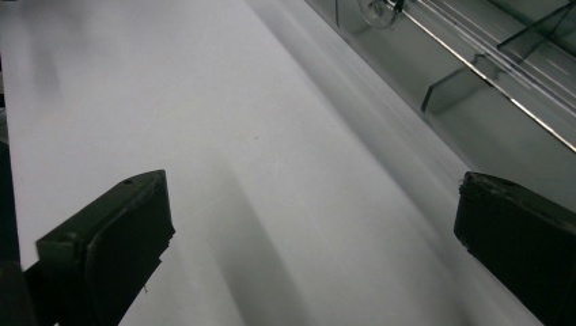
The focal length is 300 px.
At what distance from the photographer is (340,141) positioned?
0.126 m

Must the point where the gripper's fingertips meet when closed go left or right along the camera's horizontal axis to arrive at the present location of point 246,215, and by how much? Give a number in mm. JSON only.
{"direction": "left", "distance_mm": 26}

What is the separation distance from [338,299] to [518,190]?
64 mm

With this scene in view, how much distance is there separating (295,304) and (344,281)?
19 millimetres

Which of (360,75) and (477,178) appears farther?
(360,75)

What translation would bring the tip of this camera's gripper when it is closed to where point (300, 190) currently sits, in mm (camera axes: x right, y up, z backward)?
(-3, -5, -9)

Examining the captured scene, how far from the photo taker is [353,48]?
145 mm

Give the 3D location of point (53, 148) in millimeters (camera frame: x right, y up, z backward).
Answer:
(-124, 7, -156)

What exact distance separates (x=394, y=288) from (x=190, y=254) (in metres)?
0.078

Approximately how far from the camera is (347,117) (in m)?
0.131

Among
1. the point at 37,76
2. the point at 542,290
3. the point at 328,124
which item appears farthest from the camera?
the point at 37,76

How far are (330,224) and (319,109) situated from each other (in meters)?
0.053

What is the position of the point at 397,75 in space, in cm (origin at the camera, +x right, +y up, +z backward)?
(5.0, 4.0, -13.4)

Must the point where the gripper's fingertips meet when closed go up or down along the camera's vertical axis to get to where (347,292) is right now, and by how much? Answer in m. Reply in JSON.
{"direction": "down", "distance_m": 0.039}

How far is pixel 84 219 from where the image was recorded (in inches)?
2.39

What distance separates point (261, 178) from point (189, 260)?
0.044 metres

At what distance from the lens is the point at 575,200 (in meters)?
0.101

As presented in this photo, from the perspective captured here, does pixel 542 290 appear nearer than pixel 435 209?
Yes

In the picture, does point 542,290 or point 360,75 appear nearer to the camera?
point 542,290

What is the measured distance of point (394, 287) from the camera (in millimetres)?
101

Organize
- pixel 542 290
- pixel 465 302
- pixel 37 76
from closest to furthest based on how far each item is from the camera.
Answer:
pixel 542 290
pixel 465 302
pixel 37 76

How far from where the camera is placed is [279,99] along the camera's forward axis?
0.463 ft

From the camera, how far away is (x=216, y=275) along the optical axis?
0.113m

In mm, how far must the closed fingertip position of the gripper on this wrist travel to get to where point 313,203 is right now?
11

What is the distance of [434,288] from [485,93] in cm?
8.3

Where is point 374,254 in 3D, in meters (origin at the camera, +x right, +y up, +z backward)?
(0.031, -0.033, -0.106)

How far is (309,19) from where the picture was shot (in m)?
0.159
